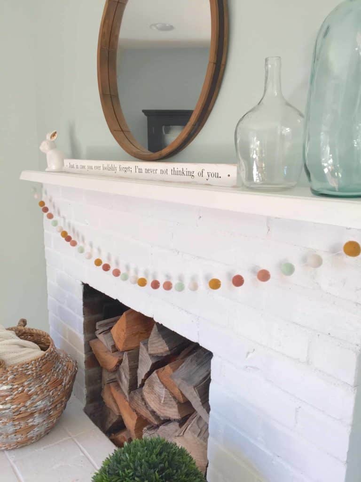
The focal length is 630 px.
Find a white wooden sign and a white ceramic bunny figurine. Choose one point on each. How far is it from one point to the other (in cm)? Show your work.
White wooden sign: pixel (156, 171), depth ≈ 165.3 cm
White ceramic bunny figurine: pixel (52, 153), depth ≈ 211.4 cm
Gap across the image ≈ 38.0 cm
Depth gap = 211.4 − 165.3 = 46.1 cm
Total distance = √(gap across the image² + depth gap²) = √(38.0² + 46.1²) = 59.7 cm
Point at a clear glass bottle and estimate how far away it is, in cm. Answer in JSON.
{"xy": [270, 138], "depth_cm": 138.2}
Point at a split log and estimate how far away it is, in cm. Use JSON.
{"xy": [196, 380], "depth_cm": 178.8}
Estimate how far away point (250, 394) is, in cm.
159.2
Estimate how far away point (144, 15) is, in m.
1.836
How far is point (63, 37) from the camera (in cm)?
229.2
